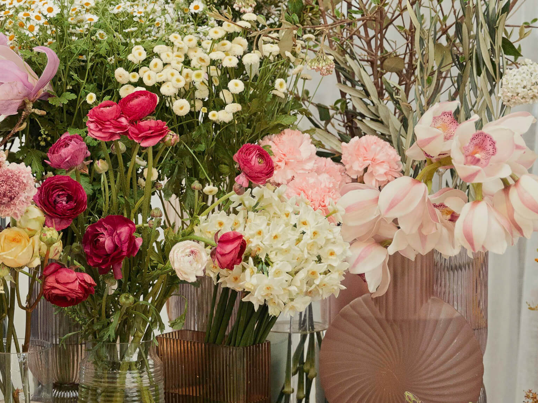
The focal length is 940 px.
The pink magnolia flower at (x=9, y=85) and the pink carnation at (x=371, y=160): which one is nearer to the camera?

pink magnolia flower

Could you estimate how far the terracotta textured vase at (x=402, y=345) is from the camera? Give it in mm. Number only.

1164

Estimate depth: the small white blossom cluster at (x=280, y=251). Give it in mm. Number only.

1010

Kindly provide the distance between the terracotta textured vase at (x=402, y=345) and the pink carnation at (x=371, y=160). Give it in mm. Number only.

233

